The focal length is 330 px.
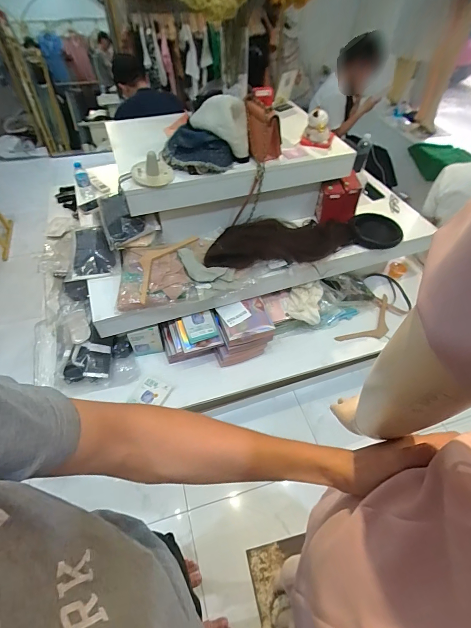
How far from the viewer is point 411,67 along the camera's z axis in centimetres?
176.2

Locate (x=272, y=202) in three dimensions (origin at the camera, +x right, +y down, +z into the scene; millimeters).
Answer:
(141, -424, 1247)

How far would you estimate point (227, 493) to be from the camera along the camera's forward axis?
51.37 inches

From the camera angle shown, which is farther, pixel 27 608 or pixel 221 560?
pixel 221 560

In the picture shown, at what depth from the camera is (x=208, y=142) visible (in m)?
1.02

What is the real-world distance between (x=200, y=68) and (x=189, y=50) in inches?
11.06

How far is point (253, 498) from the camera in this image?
1.30 meters

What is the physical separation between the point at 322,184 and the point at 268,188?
209 mm

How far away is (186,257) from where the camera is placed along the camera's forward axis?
1.21 m

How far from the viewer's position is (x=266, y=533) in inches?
48.39

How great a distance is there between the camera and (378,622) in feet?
0.90

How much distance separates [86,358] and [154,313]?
35.4 centimetres

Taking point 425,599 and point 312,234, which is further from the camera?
point 312,234

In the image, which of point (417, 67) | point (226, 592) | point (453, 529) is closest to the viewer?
point (453, 529)

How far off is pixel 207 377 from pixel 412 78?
1.96 meters

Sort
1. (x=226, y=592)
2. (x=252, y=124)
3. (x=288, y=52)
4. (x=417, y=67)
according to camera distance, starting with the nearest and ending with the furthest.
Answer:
(x=252, y=124)
(x=226, y=592)
(x=417, y=67)
(x=288, y=52)

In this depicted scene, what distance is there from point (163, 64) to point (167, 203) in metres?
1.33

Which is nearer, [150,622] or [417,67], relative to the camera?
[150,622]

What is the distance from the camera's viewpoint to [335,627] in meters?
0.31

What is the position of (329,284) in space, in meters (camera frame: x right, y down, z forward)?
(0.383, -0.120, 1.343)

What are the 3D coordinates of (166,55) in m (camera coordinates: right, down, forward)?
(-0.381, -1.429, 1.816)

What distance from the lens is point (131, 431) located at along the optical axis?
0.35 meters

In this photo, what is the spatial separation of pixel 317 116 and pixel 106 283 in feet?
3.04
